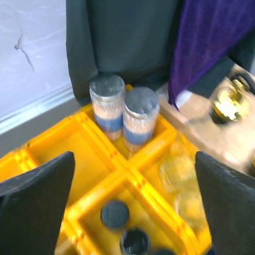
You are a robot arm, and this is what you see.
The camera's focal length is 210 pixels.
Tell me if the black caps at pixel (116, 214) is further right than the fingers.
No
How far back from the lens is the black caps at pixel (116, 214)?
About 28.9 centimetres
